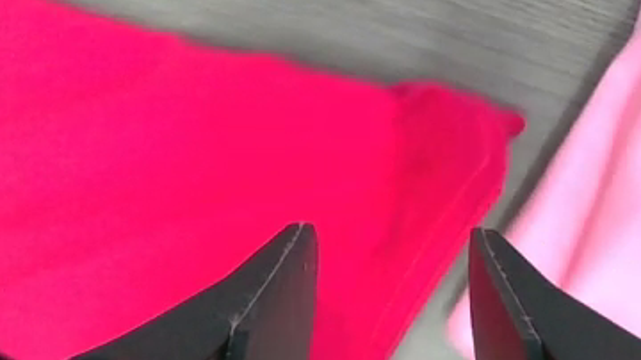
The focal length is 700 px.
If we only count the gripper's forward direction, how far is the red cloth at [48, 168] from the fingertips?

6.6 centimeters

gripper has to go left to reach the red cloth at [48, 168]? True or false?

true

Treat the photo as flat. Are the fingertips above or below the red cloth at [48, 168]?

below

